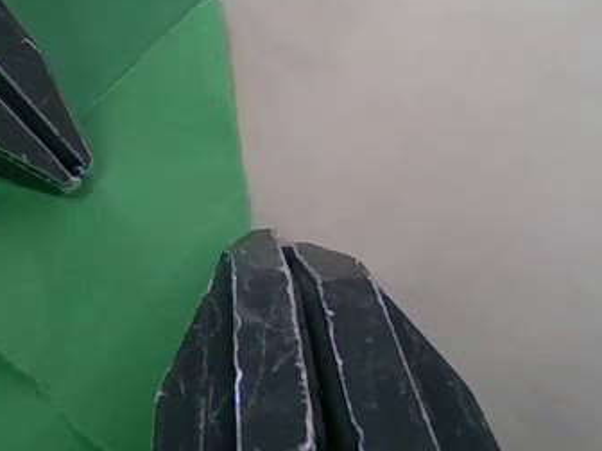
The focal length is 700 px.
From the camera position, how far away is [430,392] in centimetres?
6.7

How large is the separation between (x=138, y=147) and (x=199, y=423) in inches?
2.52

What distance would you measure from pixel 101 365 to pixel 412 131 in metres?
0.072

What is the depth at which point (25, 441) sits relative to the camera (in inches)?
3.43

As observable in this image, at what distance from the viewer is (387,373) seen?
67 mm

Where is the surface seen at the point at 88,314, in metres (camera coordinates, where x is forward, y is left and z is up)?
(0.096, 0.029, -0.012)

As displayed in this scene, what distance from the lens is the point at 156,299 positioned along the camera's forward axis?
9.9 cm

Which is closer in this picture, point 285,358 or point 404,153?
point 285,358

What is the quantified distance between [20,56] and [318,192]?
0.054 metres

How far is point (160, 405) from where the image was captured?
0.068m

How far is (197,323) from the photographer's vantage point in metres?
0.074

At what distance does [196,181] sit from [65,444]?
0.047m

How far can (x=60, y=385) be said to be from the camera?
0.090 m

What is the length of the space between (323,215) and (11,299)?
0.173 feet

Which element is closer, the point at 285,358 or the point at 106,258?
the point at 285,358

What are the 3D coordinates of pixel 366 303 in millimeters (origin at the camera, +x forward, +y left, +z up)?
(74, -7, -8)

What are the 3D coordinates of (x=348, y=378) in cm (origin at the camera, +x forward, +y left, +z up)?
(6.6, -0.4, -1.4)

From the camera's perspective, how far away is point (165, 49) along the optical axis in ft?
0.416

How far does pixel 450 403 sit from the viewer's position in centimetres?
6.7
